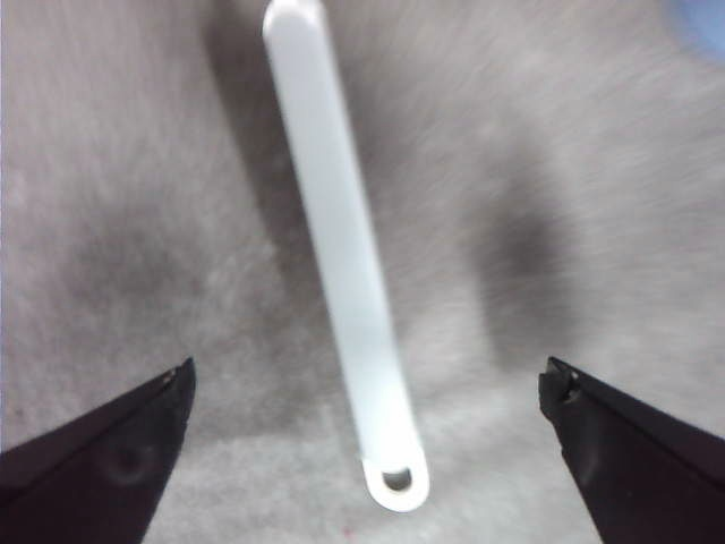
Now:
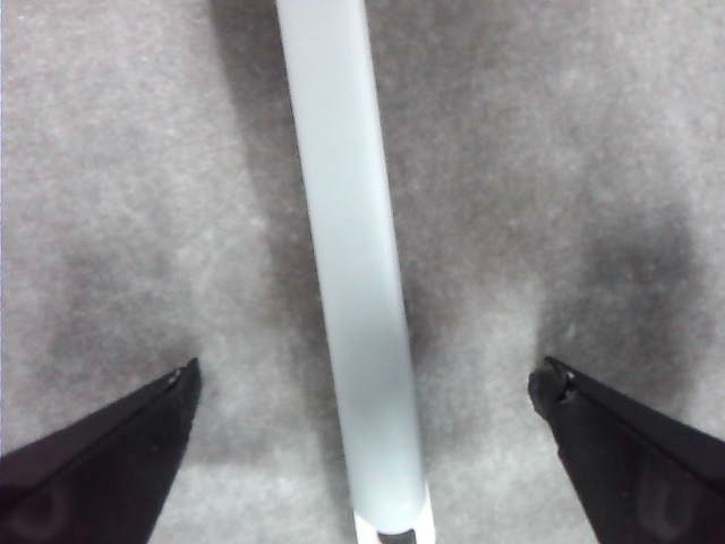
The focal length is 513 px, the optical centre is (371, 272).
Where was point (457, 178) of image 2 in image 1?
[416, 205]
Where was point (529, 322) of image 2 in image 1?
[479, 306]
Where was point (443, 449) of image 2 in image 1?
[426, 408]
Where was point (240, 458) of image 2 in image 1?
[271, 431]
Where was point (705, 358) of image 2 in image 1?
[607, 321]
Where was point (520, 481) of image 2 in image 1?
[484, 425]
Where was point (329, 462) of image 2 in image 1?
[340, 427]
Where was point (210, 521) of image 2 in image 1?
[250, 483]
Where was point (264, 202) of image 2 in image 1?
[274, 233]
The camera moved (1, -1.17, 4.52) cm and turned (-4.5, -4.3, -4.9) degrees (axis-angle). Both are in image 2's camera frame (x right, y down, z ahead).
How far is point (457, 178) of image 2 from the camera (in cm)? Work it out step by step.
In image 1: (416, 205)
Lens distortion: small
Without the rotation = (416, 205) rotated by (4.5, 4.3, 4.9) degrees = (463, 169)
Disparity in y = 169 - 178 = -9 px, too small to triangulate
Depth by eye ≈ 14.1 cm
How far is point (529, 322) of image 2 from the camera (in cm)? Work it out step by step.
In image 1: (479, 306)
Lens distortion: small
Without the rotation = (479, 306) rotated by (4.5, 4.3, 4.9) degrees = (518, 277)
Disparity in y = 277 - 322 = -45 px
Pixels from centre = 277 - 272 = 5 px
Depth = (focal length × move down - pixels from centre × move ahead) / disparity = (513 × (-1.17) - 5 × 4.52) / (-45) = (-600.21 - 22.6) / (-45) = -622.81 / (-45) = 13.8 cm
